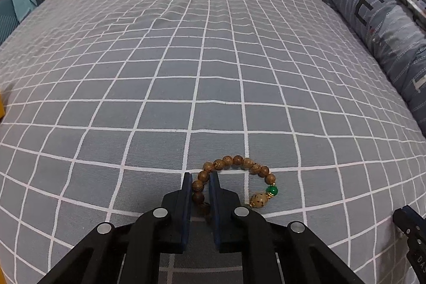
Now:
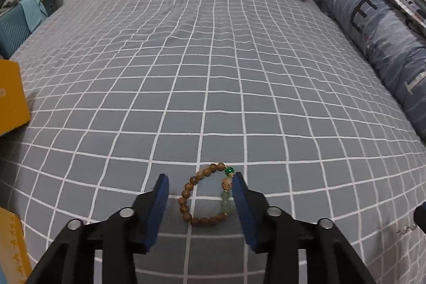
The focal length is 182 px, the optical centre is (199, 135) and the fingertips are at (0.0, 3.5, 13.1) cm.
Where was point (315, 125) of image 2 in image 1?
[328, 122]
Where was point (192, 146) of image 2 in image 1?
[177, 147]
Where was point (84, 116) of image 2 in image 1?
[53, 108]
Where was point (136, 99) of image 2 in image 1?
[112, 87]
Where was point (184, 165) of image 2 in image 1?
[166, 172]
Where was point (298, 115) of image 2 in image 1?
[308, 108]
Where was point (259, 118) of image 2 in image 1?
[263, 111]
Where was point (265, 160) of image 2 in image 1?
[273, 165]
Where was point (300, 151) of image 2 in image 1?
[314, 153]
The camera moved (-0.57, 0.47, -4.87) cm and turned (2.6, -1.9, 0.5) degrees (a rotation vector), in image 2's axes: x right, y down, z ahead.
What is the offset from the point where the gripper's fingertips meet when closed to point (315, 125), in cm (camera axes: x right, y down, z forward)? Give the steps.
Same point in image 1: (328, 122)
Lens distortion: too large to triangulate
Depth by eye: about 21.9 cm
Right of the camera: about 16.4 cm
Down from the camera: about -1.4 cm
From the fingertips = (right, down, depth) - fingertips = (16.4, -1.4, 21.9) - (0.0, 3.5, 13.1) = (16.4, -4.9, 8.8) cm
Is that point where the fingertips would close? no
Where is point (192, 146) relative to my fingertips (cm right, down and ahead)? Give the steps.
Same point in image 1: (177, 147)
Lens distortion: small
With the camera's turn undone = (177, 147) rotated by (-2.6, 1.9, -0.5) degrees = (183, 155)
Shift in x = 183 - 192 = -9 px, too small to triangulate
Depth by eye: about 19.6 cm
Right of the camera = (x - centre x) * depth / focal length = (192 - 199) * 19.6 / 182 = -0.8 cm
Down from the camera = (y - centre y) * depth / focal length = (146 - 135) * 19.6 / 182 = 1.2 cm
From the fingertips = (right, down, depth) - fingertips = (-0.8, 1.2, 19.6) - (0.0, 3.5, 13.1) = (-0.8, -2.3, 6.5) cm
Is that point where the fingertips would close? no
